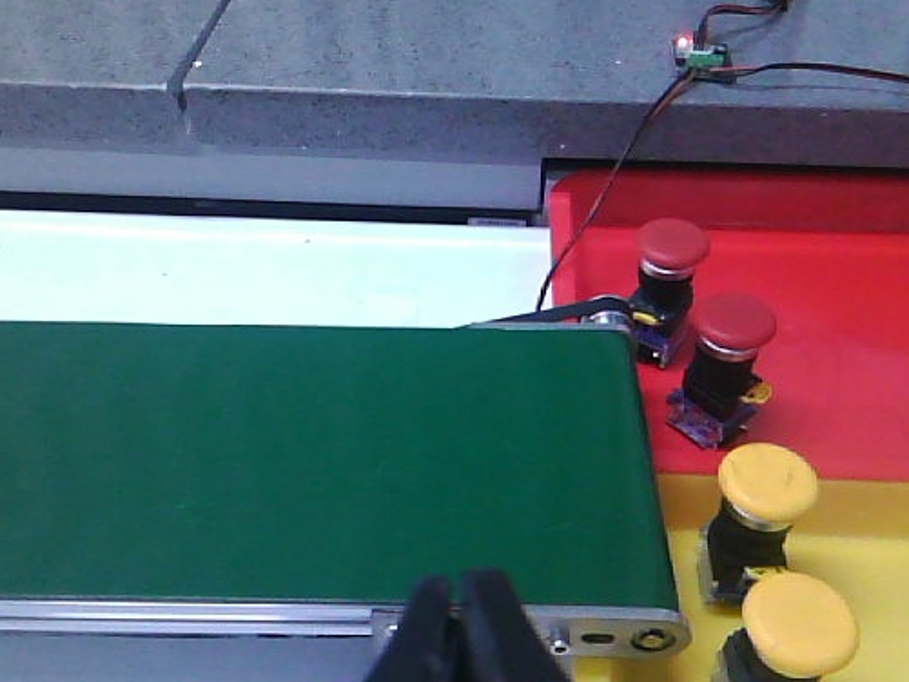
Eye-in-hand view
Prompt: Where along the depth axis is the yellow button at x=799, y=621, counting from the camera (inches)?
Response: 12.0

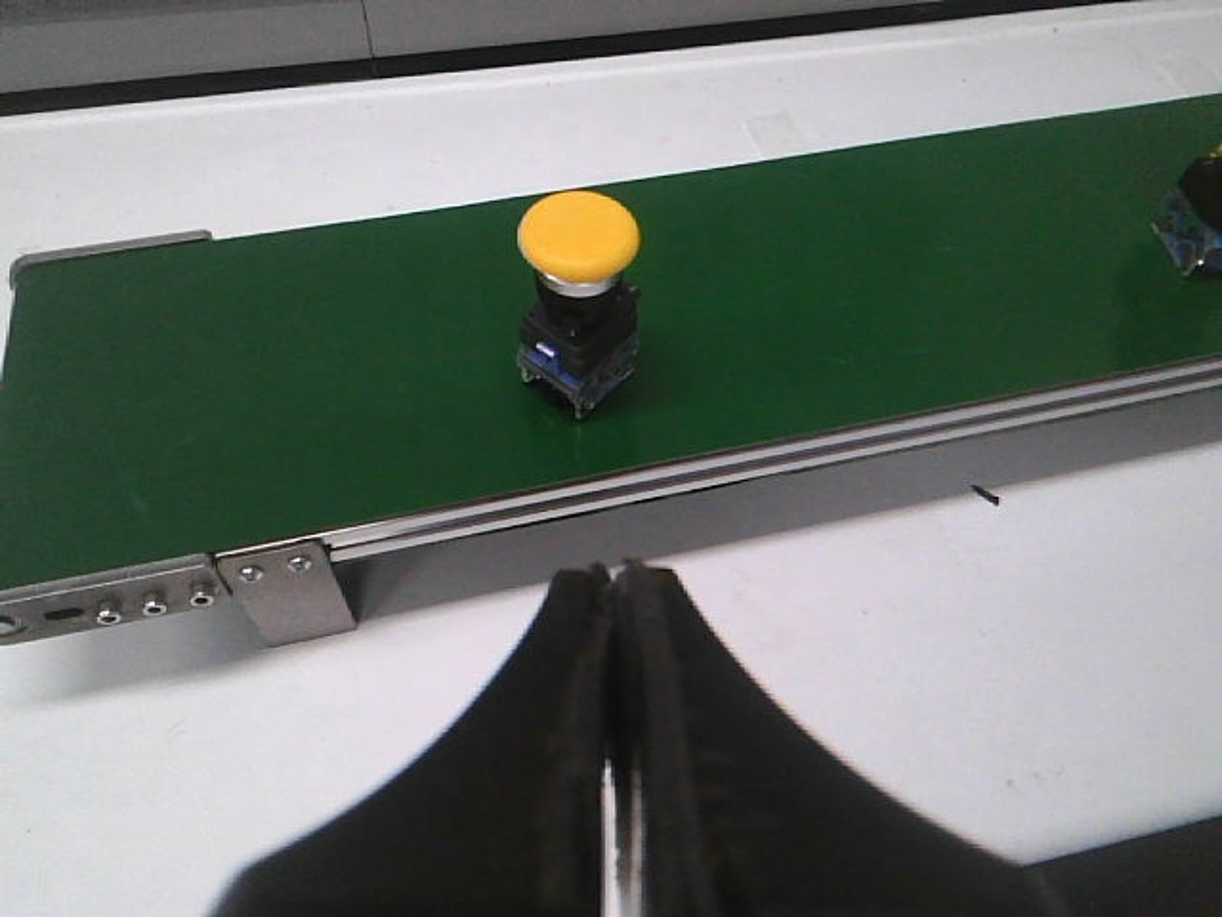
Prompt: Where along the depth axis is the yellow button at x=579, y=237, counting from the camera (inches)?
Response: 11.1

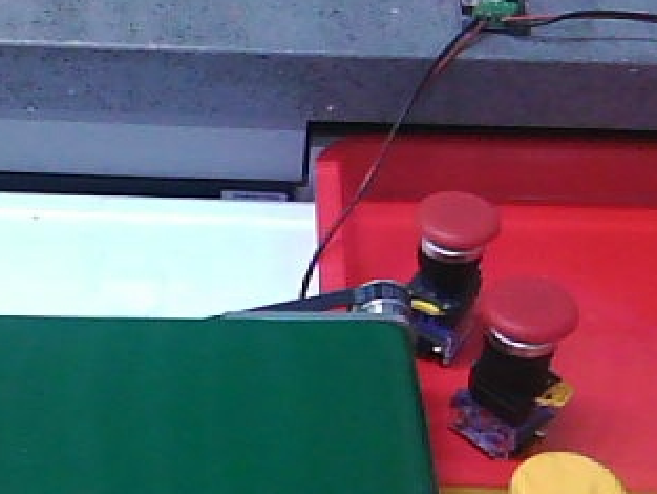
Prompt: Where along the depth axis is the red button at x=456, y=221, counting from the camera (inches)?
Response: 17.9

